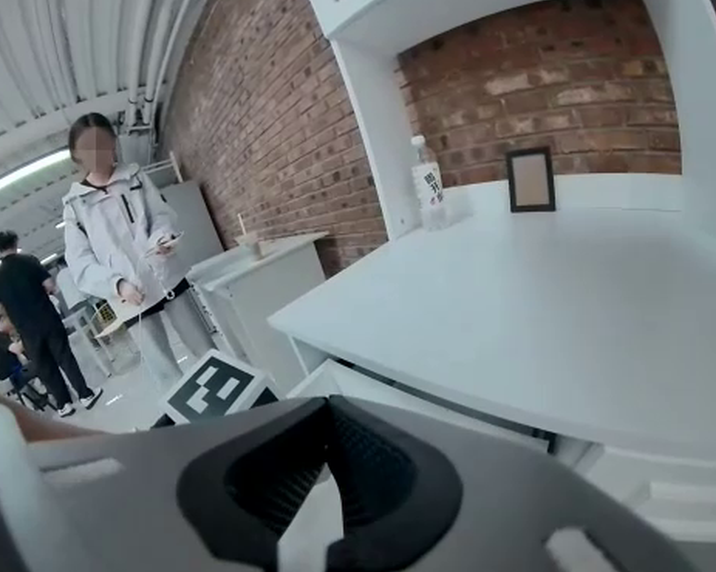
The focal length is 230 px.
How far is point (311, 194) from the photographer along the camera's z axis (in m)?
1.058

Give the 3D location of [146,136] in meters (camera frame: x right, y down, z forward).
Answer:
(-2.596, -1.907, 1.893)

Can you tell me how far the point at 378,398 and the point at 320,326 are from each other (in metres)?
0.136

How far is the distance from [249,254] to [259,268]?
0.077m

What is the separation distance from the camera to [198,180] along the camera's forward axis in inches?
72.22

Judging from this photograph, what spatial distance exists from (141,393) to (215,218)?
1758 millimetres

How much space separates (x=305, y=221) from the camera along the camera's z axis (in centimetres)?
118.6

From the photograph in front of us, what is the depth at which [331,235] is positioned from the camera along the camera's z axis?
1.115 meters

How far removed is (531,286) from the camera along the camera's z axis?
235mm

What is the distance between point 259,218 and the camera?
1.463 metres

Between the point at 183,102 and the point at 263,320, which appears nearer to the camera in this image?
the point at 263,320

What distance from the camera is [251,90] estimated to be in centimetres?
92.4

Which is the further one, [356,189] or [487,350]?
[356,189]

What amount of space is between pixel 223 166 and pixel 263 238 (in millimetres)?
654

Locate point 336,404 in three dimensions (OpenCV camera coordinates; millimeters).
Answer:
(-9, 52, 96)

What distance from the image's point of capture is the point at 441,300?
26.4cm
